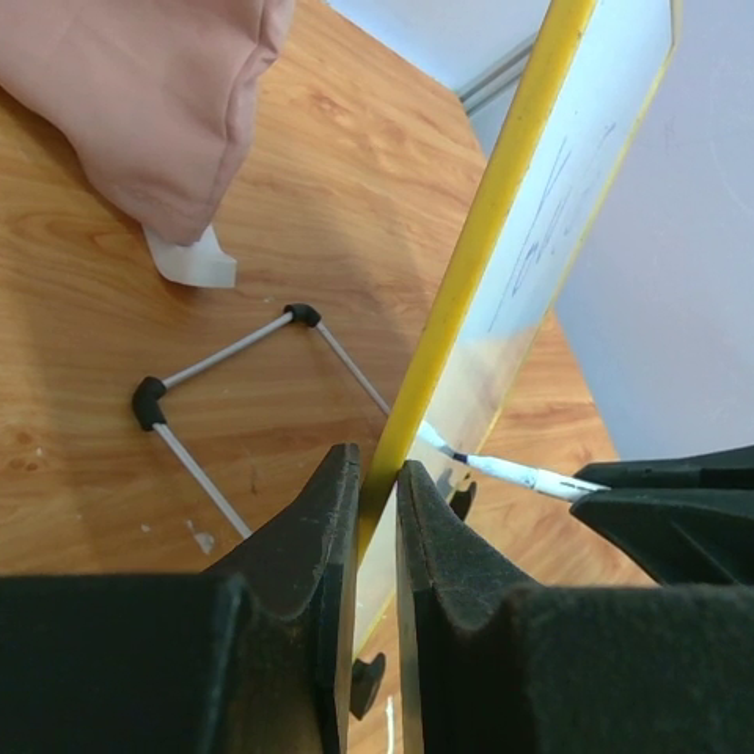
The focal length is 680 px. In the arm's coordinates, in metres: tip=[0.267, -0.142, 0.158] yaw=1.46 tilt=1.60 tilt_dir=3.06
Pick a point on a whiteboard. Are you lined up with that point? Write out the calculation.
Whiteboard: pixel (556, 121)
Spot straight below the gripper: (378, 468)
Offset right in the image ≈ -0.030 m (measured parallel to the ground, though from here the point appears right of the landing spot)
Offset up in the image ≈ 0.024 m
Image right, in the arm's axes = (cos(yaw), sin(yaw)) = (cos(1.46), sin(1.46)) = (0.111, 0.994)
Image up, in the arm's axes = (-sin(yaw), cos(yaw)) = (-0.994, 0.111)
Move = offset right * image right + offset up * image up = -0.030 * (0.111, 0.994) + 0.024 * (-0.994, 0.111) = (-0.027, -0.027) m
New position = tip + move = (0.267, -0.142) + (-0.027, -0.027) = (0.240, -0.169) m
Distance to move = sqrt((-0.027)^2 + (-0.027)^2) = 0.038 m
Lined up (within 0.02 m)? 0.038 >= 0.02, so no
